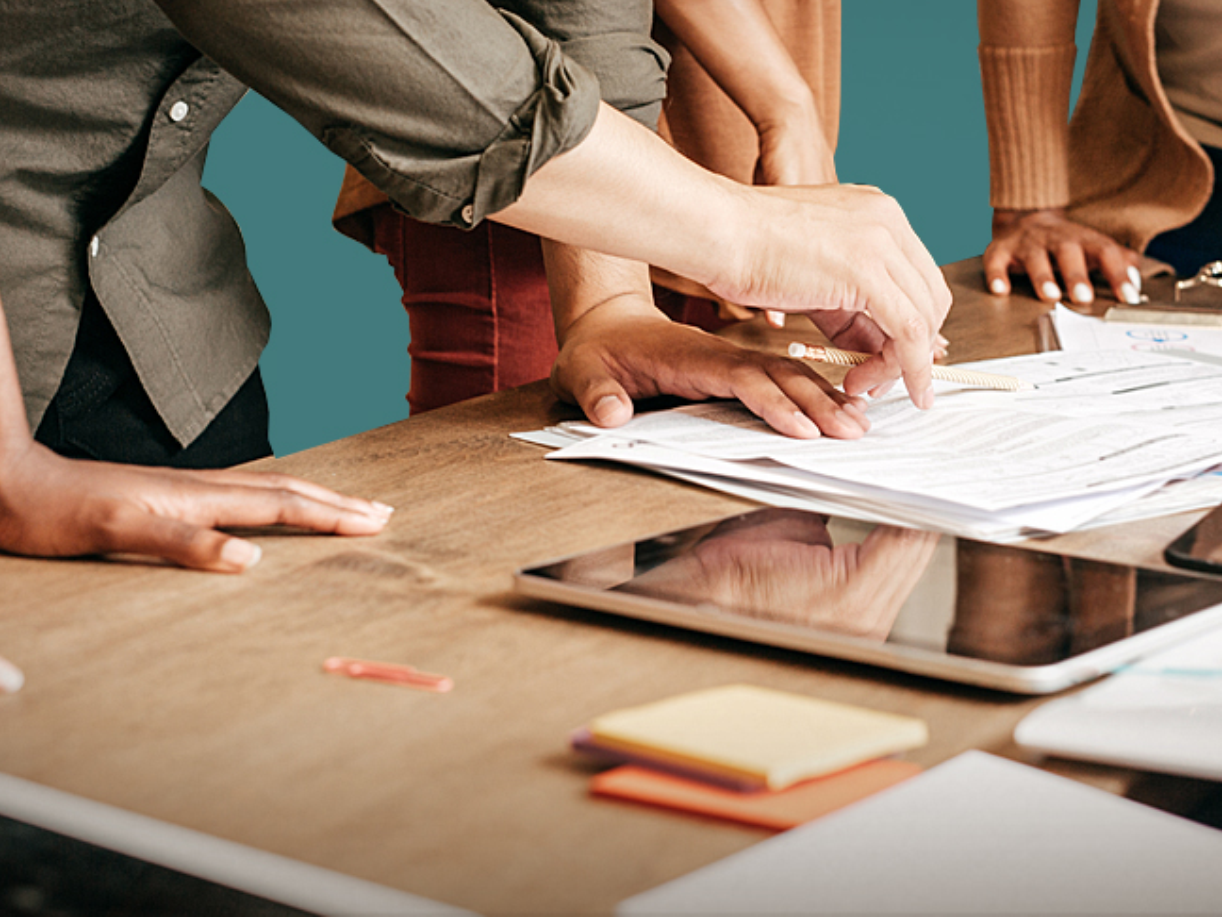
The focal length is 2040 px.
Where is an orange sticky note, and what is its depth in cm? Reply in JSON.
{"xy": [751, 802], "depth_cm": 55.2}
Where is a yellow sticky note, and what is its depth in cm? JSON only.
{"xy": [757, 733], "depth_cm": 57.0}
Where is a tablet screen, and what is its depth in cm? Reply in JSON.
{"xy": [898, 585], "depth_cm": 70.0}
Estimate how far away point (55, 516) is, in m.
0.745
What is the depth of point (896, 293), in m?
0.947
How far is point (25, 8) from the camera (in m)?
0.970
